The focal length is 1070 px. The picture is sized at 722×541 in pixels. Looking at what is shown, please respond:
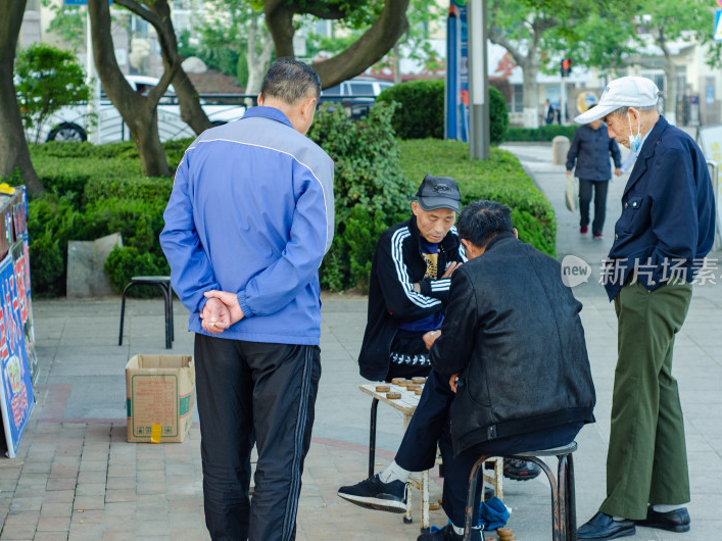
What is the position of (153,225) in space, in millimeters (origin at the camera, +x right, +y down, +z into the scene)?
(-2041, -448, 10567)

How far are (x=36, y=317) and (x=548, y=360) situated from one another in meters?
6.69

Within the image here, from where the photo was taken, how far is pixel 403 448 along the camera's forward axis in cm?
452

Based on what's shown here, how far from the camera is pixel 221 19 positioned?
156ft

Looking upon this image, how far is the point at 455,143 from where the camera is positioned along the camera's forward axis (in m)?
17.7

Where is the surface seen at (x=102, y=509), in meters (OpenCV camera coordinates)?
(-1.19, 1.11, 4.97)

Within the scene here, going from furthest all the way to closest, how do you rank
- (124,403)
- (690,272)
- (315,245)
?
(124,403) → (690,272) → (315,245)

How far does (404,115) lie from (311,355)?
676 inches

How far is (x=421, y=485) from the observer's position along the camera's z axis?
4660 mm

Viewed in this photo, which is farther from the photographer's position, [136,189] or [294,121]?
[136,189]

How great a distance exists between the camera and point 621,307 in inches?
184

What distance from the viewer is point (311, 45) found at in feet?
145

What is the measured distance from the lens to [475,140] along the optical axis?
14944mm

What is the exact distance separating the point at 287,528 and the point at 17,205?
386 cm

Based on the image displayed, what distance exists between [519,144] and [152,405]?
111 ft

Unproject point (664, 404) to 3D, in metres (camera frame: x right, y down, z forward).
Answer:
(1.34, 0.59, 4.70)

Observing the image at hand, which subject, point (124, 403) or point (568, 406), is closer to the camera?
point (568, 406)

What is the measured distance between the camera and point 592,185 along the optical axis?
1380cm

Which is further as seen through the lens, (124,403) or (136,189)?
(136,189)

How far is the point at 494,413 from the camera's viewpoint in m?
3.92

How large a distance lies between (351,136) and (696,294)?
12.6 ft

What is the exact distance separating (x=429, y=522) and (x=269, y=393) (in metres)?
1.25

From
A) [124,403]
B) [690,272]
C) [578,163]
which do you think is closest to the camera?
[690,272]
